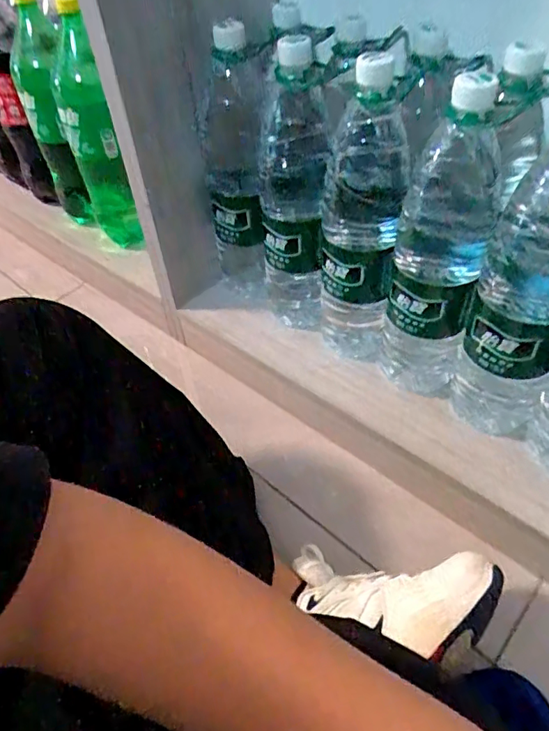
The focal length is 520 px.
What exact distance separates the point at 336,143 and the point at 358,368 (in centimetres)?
26.0

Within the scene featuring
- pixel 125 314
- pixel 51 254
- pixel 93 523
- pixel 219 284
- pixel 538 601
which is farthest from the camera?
pixel 51 254

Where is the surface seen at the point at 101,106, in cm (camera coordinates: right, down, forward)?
(-21.6, -32.2, 64.9)

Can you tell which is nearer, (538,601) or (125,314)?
(538,601)

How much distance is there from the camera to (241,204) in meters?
0.62

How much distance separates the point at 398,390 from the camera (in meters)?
0.62

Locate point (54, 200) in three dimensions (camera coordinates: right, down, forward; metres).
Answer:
(-0.412, -0.310, 0.977)

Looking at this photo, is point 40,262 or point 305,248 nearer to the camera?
point 305,248

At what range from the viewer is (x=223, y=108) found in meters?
0.61

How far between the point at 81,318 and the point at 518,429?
463 millimetres

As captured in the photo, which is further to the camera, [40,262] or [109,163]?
[40,262]

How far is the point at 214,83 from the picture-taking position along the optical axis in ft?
1.79

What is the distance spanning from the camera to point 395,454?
0.61 m

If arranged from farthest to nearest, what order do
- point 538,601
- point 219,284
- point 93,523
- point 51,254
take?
point 51,254
point 219,284
point 538,601
point 93,523

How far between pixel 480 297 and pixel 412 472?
22.4cm

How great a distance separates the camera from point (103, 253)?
919 millimetres

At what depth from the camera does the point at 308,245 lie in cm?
59.8

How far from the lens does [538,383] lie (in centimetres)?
53.4

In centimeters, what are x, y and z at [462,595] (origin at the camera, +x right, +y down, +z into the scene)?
(15.6, 19.1, 43.2)

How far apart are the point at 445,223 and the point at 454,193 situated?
1.18 inches

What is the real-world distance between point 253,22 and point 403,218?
0.878ft

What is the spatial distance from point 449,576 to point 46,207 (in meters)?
0.90

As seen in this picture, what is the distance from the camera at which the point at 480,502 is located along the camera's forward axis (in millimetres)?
548
